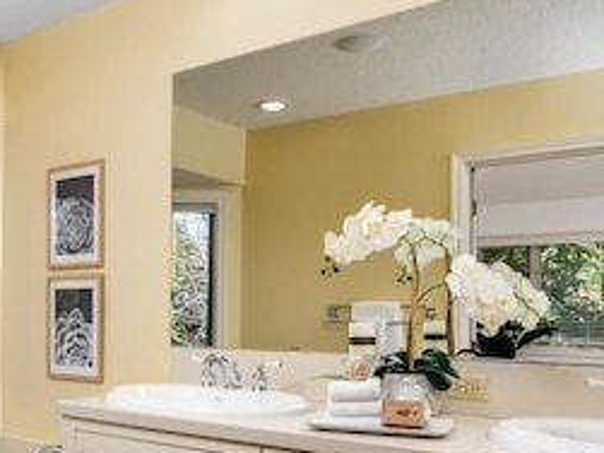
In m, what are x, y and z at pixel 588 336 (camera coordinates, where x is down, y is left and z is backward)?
(0.29, -0.71, -1.97)

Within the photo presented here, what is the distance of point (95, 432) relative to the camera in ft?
6.95

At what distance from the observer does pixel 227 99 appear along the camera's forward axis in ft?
8.53

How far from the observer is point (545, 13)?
84.8 inches

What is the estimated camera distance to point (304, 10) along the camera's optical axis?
248 cm

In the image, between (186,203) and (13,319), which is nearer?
(186,203)

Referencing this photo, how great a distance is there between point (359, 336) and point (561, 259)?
0.54 meters

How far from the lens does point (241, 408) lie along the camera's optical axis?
6.92ft

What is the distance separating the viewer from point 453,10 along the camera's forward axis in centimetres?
225

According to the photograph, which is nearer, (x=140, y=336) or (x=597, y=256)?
(x=597, y=256)

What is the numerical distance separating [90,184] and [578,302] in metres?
1.82

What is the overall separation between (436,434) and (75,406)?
110 centimetres

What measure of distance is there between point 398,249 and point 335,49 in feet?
2.26

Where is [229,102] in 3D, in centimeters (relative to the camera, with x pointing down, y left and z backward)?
(-42, 26, -260)

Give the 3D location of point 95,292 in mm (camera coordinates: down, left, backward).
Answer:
(263, 829, -2820)

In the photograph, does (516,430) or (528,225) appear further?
(528,225)

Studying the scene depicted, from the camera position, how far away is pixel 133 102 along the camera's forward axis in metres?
2.80

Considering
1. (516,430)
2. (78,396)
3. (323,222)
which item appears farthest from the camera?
(78,396)

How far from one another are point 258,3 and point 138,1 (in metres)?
0.55

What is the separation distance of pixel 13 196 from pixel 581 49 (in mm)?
2265

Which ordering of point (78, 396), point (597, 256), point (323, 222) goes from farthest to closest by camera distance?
point (78, 396) > point (323, 222) > point (597, 256)

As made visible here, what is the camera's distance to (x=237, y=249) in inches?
100

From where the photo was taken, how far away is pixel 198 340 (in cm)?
257
